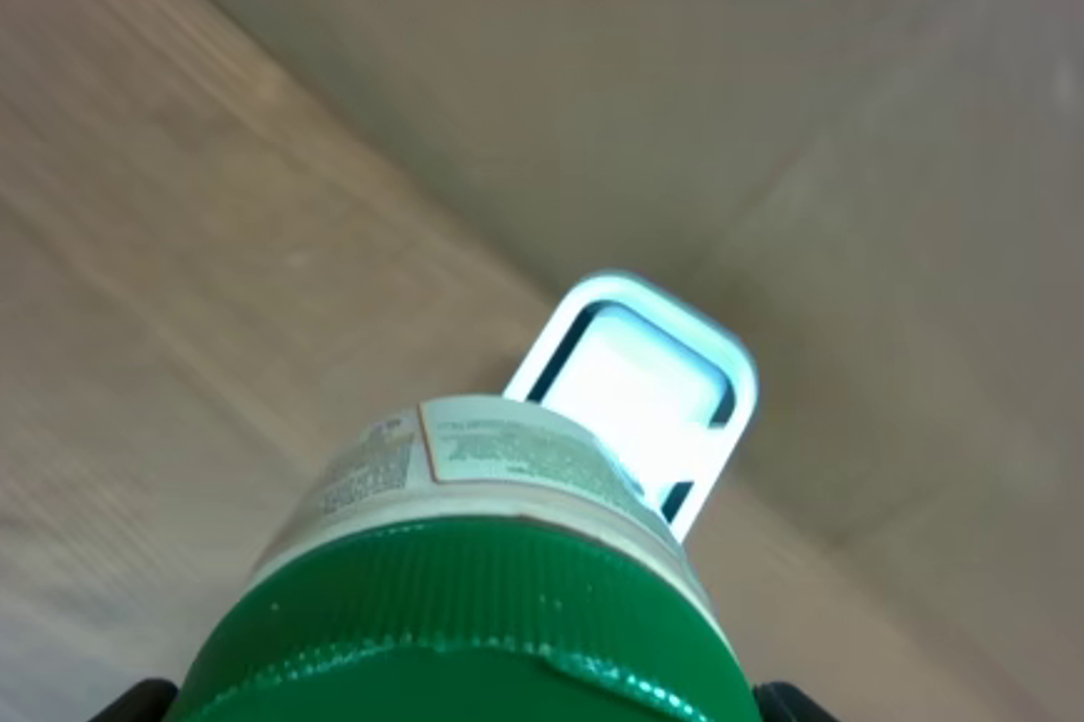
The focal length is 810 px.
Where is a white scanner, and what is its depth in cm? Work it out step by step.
Position in the image: (643, 380)
Edge pixels: (542, 329), (729, 453)
Apparent size = sqrt((729 - 542)^2 + (453 - 329)^2) = 224 px
Actual size ≈ 8.7 cm
Depth = focal length * actual size / apparent size = 810 * 8.7 / 224 = 31.5 cm
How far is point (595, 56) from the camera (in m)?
0.333
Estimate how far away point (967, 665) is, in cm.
39.0
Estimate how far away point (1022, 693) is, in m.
0.390
